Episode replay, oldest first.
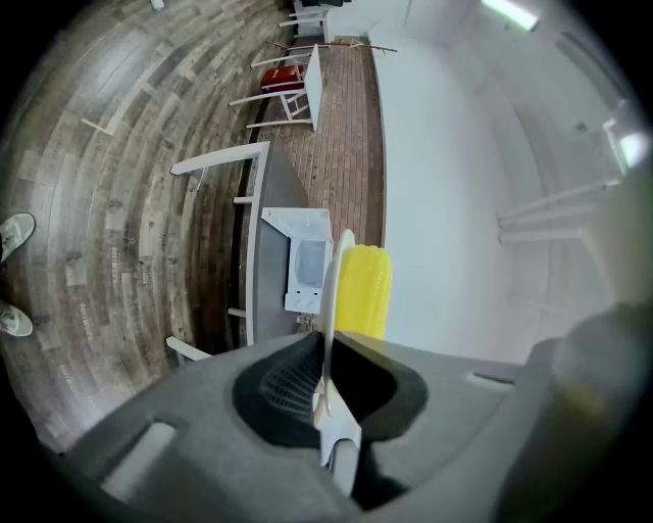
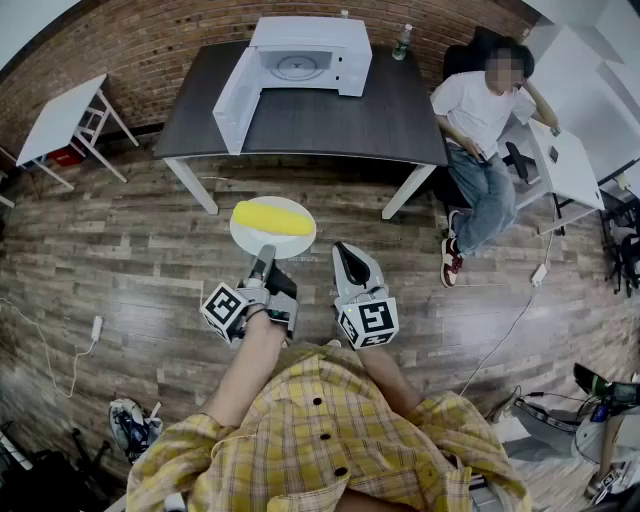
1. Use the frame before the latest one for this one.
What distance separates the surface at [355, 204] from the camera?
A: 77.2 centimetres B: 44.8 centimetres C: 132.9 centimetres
C
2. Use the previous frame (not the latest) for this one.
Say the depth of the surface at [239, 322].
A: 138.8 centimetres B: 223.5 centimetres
A
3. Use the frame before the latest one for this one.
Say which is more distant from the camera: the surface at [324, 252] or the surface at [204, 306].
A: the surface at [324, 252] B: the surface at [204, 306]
B
